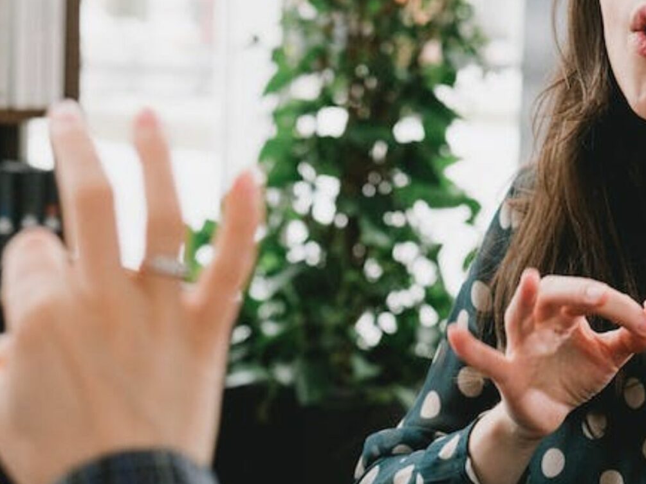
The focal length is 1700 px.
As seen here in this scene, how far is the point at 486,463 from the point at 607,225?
33cm

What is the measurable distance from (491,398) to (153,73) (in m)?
3.05

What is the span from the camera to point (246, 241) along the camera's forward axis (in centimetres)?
73

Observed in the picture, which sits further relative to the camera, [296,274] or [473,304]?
[296,274]

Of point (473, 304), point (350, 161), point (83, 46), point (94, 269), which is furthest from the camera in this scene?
point (83, 46)

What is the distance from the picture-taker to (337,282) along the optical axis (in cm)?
355

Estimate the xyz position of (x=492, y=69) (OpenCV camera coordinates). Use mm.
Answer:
(357, -365, 3645)

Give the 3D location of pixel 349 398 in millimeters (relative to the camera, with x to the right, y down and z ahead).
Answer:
(53, 321, 3504)

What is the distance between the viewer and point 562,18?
7.04 ft

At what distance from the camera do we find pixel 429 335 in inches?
141

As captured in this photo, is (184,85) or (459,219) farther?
(184,85)

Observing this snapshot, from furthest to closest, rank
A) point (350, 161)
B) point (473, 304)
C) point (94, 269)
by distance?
point (350, 161)
point (473, 304)
point (94, 269)

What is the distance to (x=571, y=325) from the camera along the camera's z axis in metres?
1.48

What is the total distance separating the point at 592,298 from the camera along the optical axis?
142 centimetres

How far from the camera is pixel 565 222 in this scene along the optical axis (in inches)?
71.0

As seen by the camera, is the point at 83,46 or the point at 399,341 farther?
the point at 83,46

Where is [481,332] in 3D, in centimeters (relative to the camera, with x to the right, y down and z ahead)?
(17, 10, 182)

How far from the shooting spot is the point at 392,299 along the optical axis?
143 inches

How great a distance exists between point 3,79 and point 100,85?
2.89ft

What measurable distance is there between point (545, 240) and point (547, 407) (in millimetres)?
337

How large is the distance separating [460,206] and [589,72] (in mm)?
1659

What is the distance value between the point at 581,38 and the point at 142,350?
4.17ft

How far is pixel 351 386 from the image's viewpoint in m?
3.53
